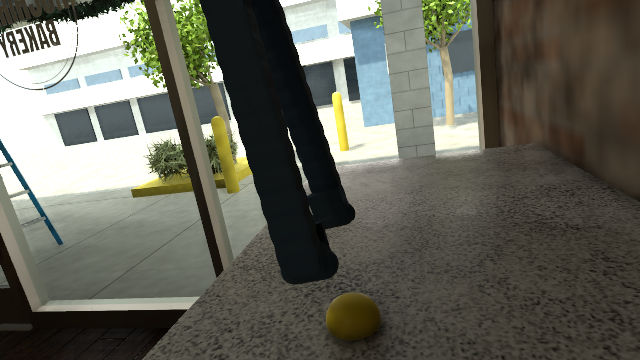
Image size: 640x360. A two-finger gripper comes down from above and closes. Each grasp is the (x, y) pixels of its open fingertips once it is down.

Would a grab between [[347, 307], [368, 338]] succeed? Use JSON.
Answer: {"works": true}

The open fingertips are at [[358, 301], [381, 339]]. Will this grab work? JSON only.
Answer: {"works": true}

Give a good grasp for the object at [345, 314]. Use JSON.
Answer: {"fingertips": [[324, 340], [379, 304]]}

